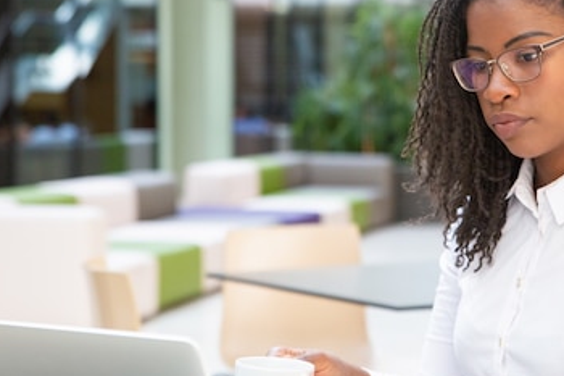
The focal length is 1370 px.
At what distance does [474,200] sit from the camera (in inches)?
71.4

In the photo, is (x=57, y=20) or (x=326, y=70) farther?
(x=326, y=70)

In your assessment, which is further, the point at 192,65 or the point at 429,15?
the point at 192,65

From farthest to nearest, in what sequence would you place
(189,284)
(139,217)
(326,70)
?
(326,70), (139,217), (189,284)

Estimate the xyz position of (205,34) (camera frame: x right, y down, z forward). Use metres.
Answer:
(-0.78, -1.56, 14.09)

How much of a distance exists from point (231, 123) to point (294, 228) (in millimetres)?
10352

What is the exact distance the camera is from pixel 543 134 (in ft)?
5.25

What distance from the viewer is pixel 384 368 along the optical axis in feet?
13.8

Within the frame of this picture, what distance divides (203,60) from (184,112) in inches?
23.0

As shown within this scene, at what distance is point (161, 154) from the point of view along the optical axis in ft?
45.6

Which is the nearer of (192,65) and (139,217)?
(139,217)

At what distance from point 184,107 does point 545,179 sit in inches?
498

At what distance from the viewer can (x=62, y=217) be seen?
6.81 m

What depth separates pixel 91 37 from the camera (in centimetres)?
1268

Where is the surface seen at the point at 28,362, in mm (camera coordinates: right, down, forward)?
(-222, 152, 1214)

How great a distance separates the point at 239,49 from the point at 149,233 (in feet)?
21.8

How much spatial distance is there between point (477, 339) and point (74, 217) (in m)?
5.25

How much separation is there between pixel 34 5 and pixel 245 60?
406 cm

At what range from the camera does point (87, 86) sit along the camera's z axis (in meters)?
12.6

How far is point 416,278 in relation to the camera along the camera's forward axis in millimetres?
3995

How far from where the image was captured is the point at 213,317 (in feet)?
25.0

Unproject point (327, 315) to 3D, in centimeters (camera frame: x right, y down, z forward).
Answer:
(15, 41, 437)

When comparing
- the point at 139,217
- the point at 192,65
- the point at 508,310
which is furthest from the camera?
the point at 192,65
